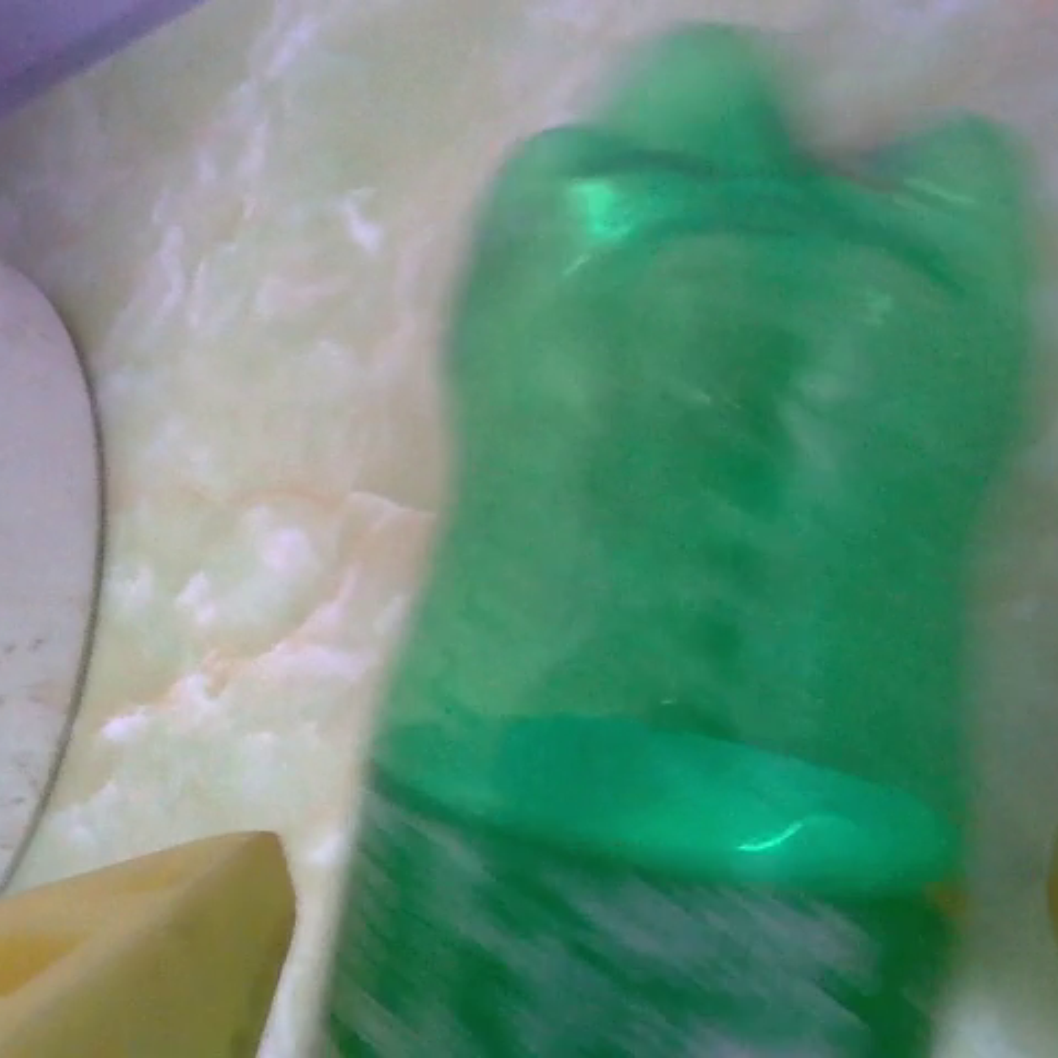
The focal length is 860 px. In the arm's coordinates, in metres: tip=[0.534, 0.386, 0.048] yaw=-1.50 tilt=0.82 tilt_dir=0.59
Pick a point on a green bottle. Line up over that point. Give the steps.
Green bottle: pixel (664, 832)
Spot straight below the gripper: (757, 843)
Offset right in the image ~ -0.014 m
Offset up in the image ~ 0.001 m
Image right, in the arm's axes = (cos(yaw), sin(yaw)) = (cos(-1.50), sin(-1.50)) = (0.071, -0.997)
Image up, in the arm's axes = (-sin(yaw), cos(yaw)) = (0.997, 0.071)
Move = offset right * image right + offset up * image up = -0.014 * (0.071, -0.997) + 0.001 * (0.997, 0.071) = (0.000, 0.014) m
Target = tip + move = (0.534, 0.386) + (0.000, 0.014) = (0.534, 0.400) m
Distance to move = sqrt(0.000**2 + 0.014**2) = 0.014 m
Lined up to begin with (within 0.02 m)? 0.014 < 0.02, so yes
